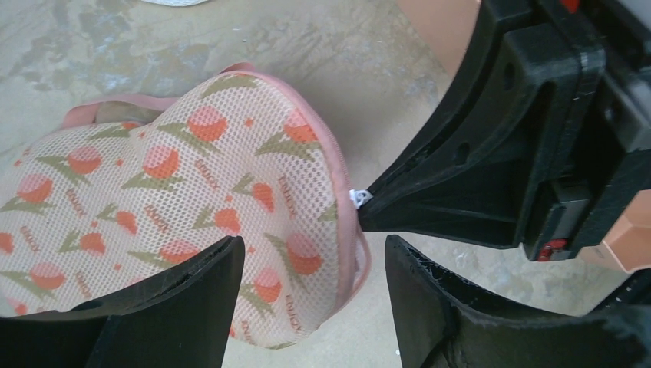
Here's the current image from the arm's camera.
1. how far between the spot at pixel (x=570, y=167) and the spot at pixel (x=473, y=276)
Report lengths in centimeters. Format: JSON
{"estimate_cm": 22.8}
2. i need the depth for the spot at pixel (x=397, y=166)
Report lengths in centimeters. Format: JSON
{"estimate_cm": 15.8}
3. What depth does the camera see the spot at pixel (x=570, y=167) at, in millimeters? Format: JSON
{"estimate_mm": 118}
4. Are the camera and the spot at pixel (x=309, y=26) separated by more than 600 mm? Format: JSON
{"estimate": false}
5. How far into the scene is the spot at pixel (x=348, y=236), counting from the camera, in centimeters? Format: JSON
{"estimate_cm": 16.3}
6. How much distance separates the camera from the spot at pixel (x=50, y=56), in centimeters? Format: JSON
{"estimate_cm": 29.3}
